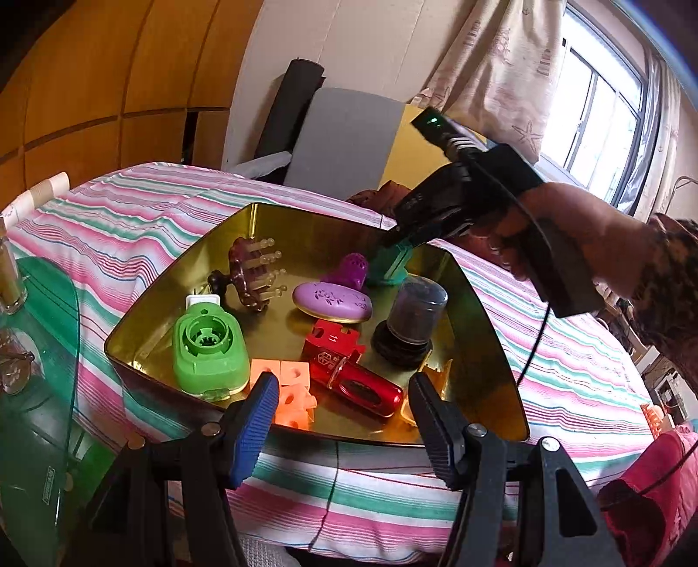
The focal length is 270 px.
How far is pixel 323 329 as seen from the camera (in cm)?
21.4

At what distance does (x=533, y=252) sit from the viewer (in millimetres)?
155

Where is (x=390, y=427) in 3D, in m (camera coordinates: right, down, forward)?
(0.034, 0.089, 0.179)

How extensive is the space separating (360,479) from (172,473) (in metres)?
0.122

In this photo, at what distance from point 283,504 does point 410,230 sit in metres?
0.237

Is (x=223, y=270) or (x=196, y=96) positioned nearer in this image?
(x=223, y=270)

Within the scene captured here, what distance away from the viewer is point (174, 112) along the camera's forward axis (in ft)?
2.255

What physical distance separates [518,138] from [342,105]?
2.458 ft

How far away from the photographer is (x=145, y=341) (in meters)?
0.158

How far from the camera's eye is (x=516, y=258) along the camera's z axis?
0.169 m

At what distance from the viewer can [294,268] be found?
30.3cm

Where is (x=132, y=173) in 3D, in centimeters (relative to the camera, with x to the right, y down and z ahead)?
(-53.0, -32.9, 45.9)

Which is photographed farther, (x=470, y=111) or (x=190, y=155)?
(x=190, y=155)

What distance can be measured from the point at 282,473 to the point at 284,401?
0.152 ft

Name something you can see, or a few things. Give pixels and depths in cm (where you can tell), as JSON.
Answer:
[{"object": "gold metal tray", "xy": [196, 261], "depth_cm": 21.4}, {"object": "purple perforated dome", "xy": [351, 270], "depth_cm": 26.3}, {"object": "brown knobbed brush", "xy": [247, 278], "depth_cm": 19.3}, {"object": "chair", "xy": [345, 139], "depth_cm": 90.7}, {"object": "green glass table", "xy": [39, 393]}, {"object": "dark capped cylinder", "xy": [412, 321], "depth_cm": 20.8}]

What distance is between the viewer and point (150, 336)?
0.537 ft

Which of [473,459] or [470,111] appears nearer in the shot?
[473,459]

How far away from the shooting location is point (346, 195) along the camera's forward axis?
100.4 centimetres
